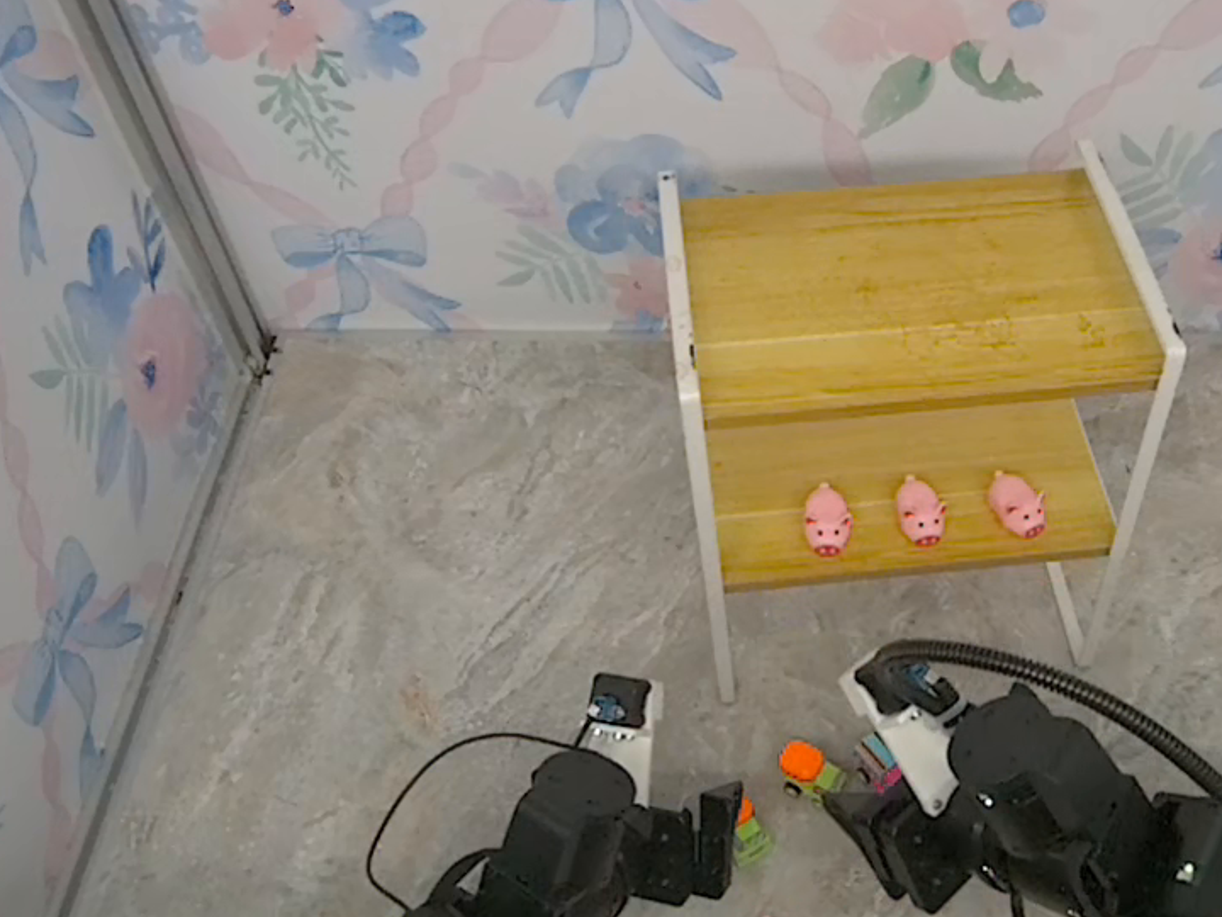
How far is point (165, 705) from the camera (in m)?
0.99
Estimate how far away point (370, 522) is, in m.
1.10
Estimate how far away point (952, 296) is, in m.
0.79
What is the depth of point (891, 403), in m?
0.74
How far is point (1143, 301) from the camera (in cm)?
75.5
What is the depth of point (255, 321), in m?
1.23
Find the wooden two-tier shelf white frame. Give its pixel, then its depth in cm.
(864, 342), 76.8 cm
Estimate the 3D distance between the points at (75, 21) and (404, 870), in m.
0.68
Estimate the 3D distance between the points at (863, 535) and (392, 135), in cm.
54.8
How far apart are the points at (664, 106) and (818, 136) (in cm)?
13.6
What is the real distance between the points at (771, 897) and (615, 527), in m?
0.35
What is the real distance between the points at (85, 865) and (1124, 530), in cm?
80.2
